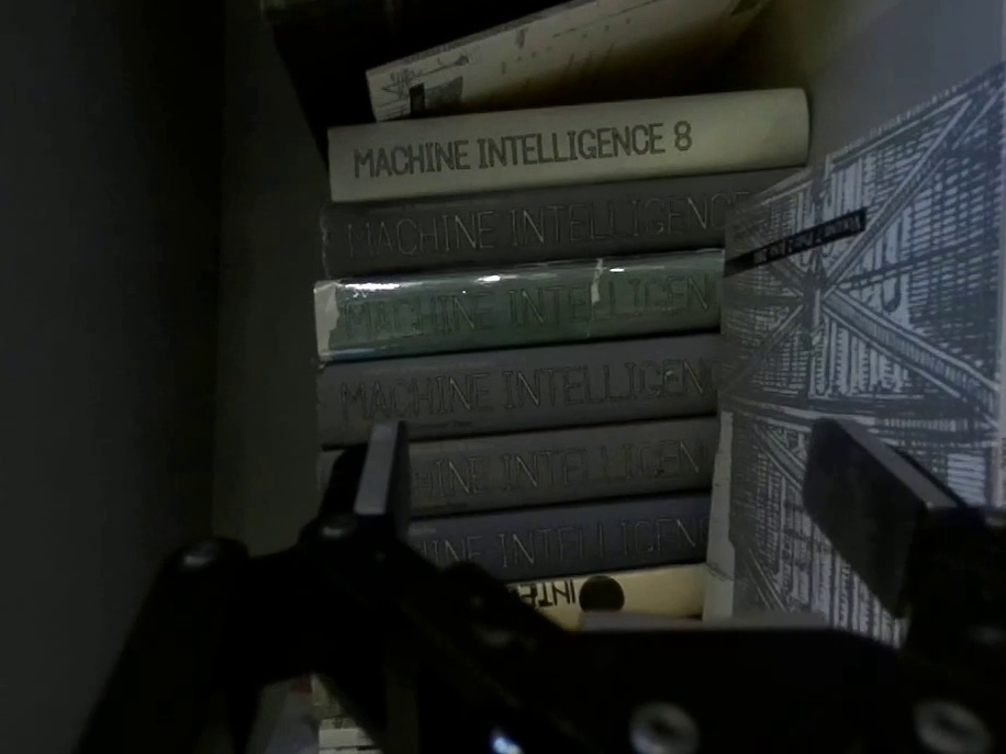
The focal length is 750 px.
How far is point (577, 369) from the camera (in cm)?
38.4
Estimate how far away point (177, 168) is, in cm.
45.6
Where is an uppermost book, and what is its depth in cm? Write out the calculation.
Pixel: (719, 132)
Endpoints: (330, 164), (809, 125)
Size in the image = √((809 − 330)² + (164 − 125)²) = 481 px
Actual size ≈ 25.0 cm
Depth = focal length × actual size / size in the image = 750 × 25.0 / 481 = 39.0 cm
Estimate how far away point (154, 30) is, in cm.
41.6
